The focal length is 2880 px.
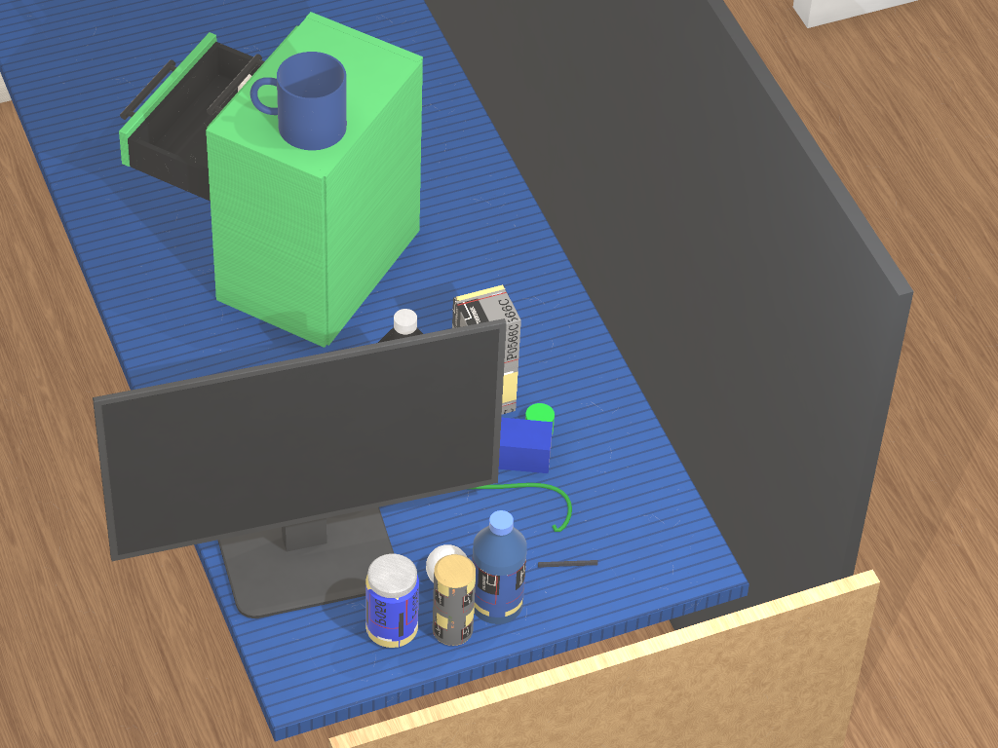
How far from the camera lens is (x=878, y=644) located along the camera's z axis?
15.174 ft

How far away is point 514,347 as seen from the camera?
3.89 meters

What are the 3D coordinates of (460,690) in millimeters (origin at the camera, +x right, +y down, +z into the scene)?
(-61, 498, 4540)

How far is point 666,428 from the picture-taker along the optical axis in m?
4.40

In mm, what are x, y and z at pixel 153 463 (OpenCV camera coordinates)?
(-429, 111, 3579)

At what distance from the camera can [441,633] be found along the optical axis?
371.4 cm

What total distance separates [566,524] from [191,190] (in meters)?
0.70

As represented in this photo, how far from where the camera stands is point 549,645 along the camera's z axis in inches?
147.23

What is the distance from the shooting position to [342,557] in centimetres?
380.6

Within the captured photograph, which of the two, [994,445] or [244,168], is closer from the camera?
[244,168]

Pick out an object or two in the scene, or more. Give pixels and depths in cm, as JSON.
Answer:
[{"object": "monitor", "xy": [301, 459], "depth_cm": 365.5}]

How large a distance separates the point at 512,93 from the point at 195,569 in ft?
3.05

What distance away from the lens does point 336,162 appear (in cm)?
382.1

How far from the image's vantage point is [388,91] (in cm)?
391.3

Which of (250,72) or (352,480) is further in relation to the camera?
(250,72)

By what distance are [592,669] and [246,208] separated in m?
0.95

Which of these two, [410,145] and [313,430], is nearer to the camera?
[313,430]

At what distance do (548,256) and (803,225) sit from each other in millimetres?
608
